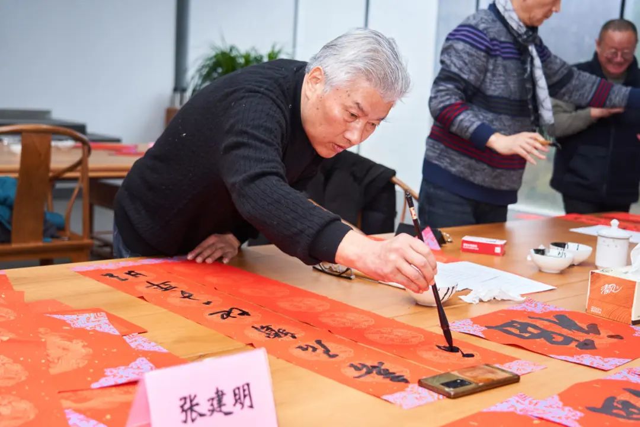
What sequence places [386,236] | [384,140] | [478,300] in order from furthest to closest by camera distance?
[384,140] > [386,236] > [478,300]

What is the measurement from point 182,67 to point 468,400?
20.5 ft

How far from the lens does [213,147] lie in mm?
1509

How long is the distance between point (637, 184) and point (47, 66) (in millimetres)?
4735

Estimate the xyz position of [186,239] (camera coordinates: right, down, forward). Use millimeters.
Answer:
(-308, 59, 1745)

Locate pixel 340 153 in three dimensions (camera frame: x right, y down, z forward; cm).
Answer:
(8, -23, 289)

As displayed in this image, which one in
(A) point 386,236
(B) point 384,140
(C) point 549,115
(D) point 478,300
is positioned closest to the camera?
(D) point 478,300

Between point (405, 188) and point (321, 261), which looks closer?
point (321, 261)

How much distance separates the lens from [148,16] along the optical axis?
6.62 m

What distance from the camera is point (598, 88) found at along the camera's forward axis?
2879 mm

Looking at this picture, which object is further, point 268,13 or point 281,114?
point 268,13

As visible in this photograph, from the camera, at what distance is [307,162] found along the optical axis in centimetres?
167

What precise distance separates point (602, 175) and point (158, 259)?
225 cm

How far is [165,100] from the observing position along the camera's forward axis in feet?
22.7

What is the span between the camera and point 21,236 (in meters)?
2.97

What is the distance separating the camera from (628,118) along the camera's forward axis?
3113mm

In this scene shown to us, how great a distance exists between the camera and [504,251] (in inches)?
81.3

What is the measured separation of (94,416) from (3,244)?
227 centimetres

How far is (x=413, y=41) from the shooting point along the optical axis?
620 cm

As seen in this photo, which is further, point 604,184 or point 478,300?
point 604,184

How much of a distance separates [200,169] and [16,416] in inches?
29.8

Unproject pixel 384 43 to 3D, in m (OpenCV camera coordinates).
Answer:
(0.12, -0.31, 1.38)

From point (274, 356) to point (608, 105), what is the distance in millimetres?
2212
